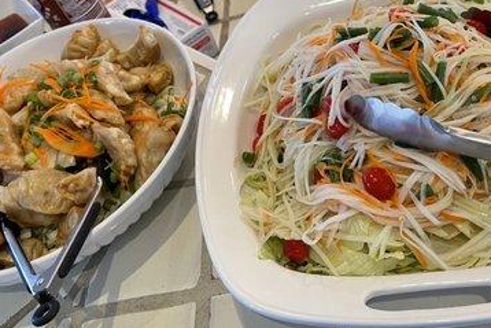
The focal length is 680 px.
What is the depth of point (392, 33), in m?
0.680
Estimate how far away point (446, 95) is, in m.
0.645
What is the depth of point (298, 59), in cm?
71.2
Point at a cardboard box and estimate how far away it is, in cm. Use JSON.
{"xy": [170, 18], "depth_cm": 93.1}
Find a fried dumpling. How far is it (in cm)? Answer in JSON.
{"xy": [33, 198], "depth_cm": 65.0}
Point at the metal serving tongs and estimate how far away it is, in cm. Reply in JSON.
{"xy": [62, 264], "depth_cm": 58.8}
